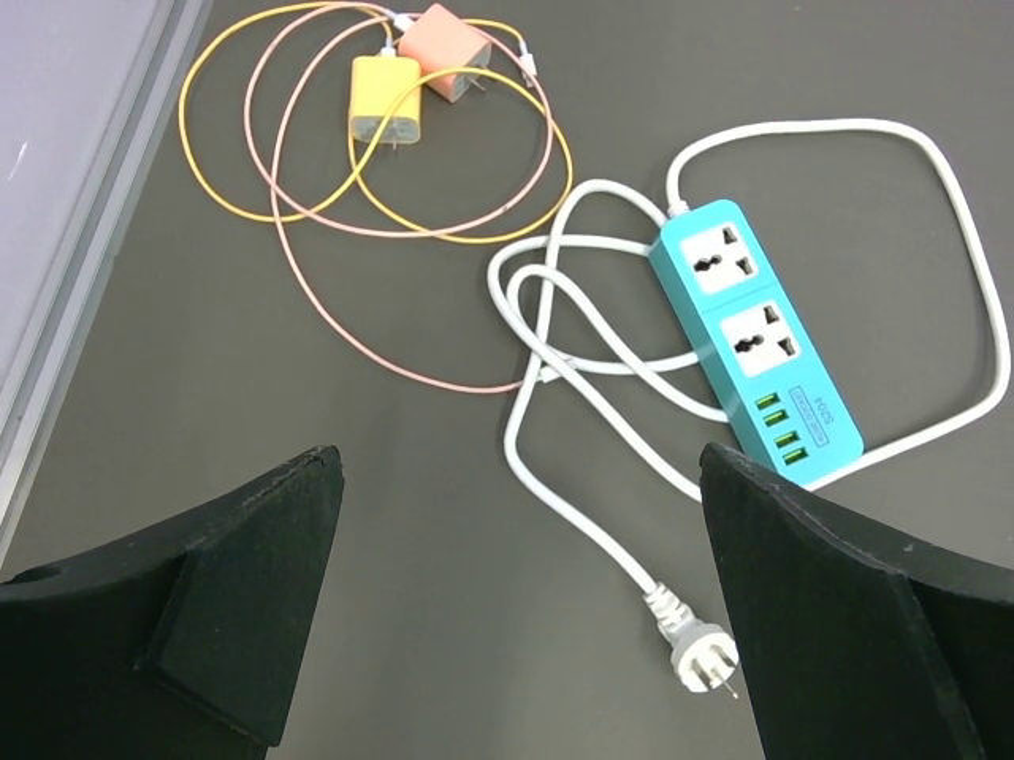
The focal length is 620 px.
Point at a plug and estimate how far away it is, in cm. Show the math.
Location: (705, 657)
Edge pixels: (672, 651), (722, 630)
Apparent size = √((722 − 672)² + (651 − 630)²) = 54 px
Actual size ≈ 2.7 cm
Depth = focal length × actual size / apparent size = 620 × 2.7 / 54 = 31.0 cm
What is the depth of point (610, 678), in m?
0.32
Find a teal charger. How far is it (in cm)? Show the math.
Location: (777, 391)
Edge pixels: (687, 212), (819, 477)
Apparent size = √((819 − 687)² + (477 − 212)²) = 296 px
Actual size ≈ 15.8 cm
Depth = focal length × actual size / apparent size = 620 × 15.8 / 296 = 33.1 cm
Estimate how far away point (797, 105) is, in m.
0.42
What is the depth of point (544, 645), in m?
0.33
